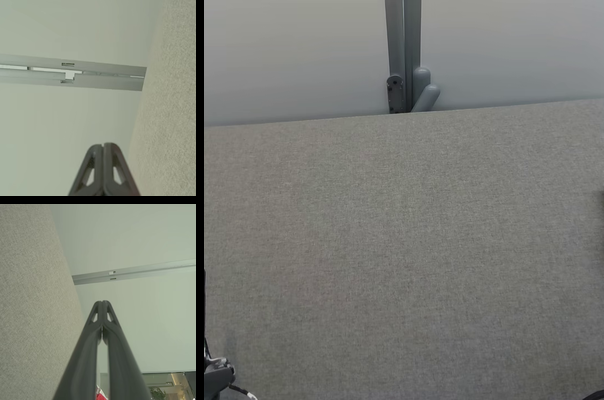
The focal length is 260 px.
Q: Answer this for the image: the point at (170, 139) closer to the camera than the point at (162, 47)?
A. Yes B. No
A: A. Yes
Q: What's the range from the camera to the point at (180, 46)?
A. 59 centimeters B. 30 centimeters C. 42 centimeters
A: B. 30 centimeters
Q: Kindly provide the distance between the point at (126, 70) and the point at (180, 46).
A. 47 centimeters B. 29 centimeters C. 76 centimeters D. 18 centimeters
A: A. 47 centimeters
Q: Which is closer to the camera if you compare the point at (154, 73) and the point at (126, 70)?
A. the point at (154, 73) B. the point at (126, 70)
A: A. the point at (154, 73)
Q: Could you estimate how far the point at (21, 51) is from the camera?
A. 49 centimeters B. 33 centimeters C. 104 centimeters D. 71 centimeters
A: D. 71 centimeters
